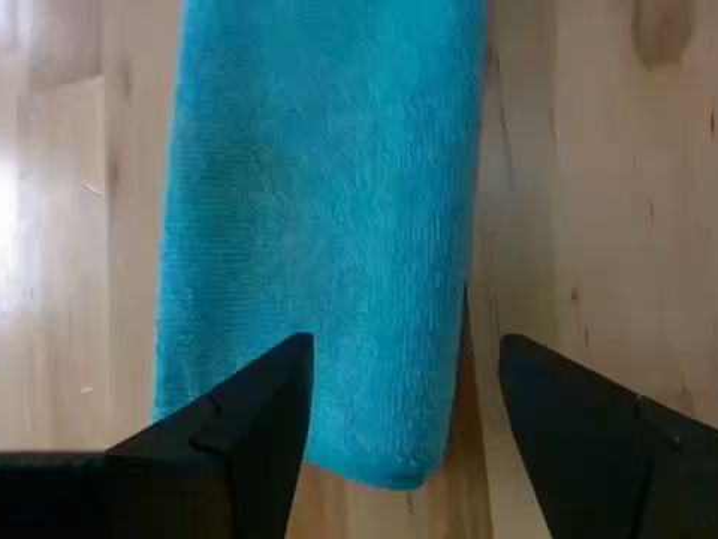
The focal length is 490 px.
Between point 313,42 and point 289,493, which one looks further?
point 313,42

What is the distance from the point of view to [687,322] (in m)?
0.134

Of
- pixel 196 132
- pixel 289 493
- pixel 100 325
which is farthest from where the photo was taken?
pixel 100 325

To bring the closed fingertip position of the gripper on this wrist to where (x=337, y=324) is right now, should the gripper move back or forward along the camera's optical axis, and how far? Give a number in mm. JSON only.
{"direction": "forward", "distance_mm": 35}

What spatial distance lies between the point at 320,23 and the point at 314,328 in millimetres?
98

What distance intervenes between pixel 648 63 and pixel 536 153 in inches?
1.66

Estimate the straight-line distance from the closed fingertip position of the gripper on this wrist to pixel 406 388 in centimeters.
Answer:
2.7

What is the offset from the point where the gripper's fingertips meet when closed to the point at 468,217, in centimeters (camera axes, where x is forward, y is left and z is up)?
(3.0, -1.9, 3.5)

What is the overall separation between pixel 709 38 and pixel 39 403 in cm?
26.4

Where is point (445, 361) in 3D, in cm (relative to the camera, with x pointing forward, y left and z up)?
(13.4, -2.4, -2.6)

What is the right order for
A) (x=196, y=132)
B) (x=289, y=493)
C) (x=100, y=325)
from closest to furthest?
1. (x=289, y=493)
2. (x=196, y=132)
3. (x=100, y=325)

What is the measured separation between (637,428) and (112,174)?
0.196 m

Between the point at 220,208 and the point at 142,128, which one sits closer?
the point at 220,208

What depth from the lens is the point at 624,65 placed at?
145mm

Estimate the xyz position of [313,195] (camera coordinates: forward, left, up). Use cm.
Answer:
(15.2, 1.4, 2.3)

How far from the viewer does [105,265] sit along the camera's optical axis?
0.189 m

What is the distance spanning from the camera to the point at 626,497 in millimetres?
62

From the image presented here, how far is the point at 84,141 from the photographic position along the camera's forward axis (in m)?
0.198

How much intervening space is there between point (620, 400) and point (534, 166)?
95mm

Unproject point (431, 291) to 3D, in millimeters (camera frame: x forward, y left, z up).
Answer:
(134, -20, -6)

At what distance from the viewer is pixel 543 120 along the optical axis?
0.492 feet

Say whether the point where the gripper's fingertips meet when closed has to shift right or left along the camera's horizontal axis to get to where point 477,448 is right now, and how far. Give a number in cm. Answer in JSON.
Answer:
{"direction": "right", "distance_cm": 2.3}

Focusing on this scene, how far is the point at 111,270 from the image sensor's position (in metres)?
0.188

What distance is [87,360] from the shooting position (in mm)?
187

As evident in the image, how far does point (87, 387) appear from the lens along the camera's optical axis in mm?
186

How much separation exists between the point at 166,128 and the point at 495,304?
13.9cm
